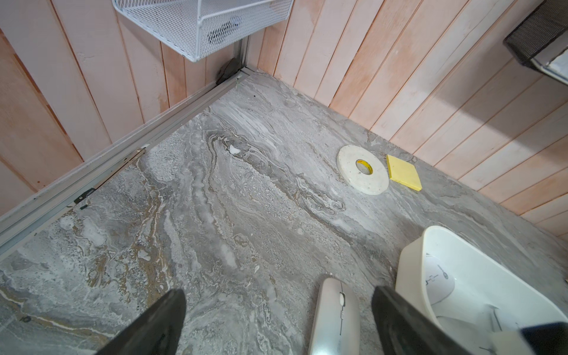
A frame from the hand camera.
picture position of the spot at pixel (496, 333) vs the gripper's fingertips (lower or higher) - lower
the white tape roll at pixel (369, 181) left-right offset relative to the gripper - right by 19 cm
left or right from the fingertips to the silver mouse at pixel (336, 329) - right
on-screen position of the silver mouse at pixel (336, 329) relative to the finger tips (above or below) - below
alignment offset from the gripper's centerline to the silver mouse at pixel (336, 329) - right by 6 cm, then down by 15 cm
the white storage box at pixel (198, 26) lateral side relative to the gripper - left
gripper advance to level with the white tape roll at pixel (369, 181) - 30 cm
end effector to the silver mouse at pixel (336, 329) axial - 7 cm
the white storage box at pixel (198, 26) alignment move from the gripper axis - left by 9 cm, then up by 13 cm
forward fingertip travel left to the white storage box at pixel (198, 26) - 20 cm
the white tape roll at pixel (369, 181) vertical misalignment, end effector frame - down by 10 cm
